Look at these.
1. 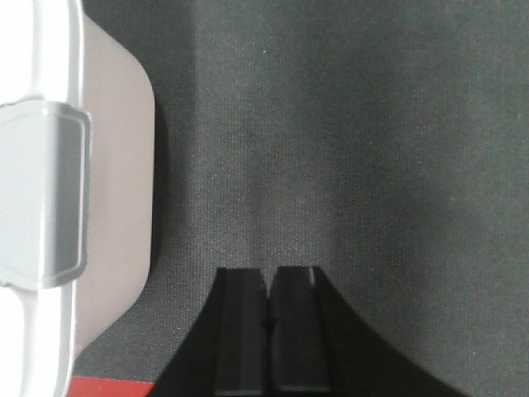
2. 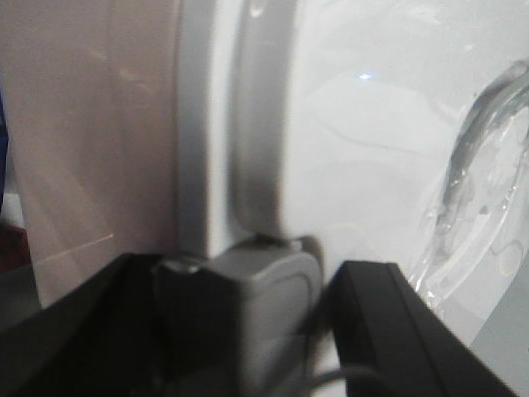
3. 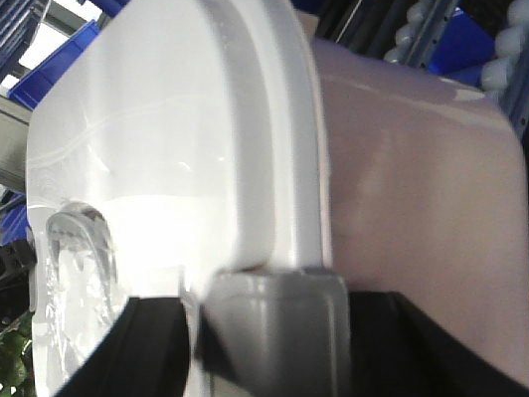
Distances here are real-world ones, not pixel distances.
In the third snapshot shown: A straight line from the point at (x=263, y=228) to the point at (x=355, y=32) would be 24.4 in long.
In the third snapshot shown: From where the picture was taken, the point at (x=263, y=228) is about 4.0 in away.
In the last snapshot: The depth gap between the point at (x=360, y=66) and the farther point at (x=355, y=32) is 20.8 in.
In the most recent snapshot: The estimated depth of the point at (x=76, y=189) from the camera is 7.1 in.
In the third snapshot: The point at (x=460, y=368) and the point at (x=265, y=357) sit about 1.3 in from each other.
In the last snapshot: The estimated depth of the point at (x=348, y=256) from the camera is 4.7 in.
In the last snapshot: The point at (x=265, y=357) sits 3.7 in from the camera.
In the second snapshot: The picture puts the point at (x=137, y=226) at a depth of 4.1 in.
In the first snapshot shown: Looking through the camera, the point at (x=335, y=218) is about 10.9 in away.
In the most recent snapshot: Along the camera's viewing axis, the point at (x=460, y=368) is 3.2 in out.
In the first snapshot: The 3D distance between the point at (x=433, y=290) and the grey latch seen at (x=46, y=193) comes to 9.0 in.
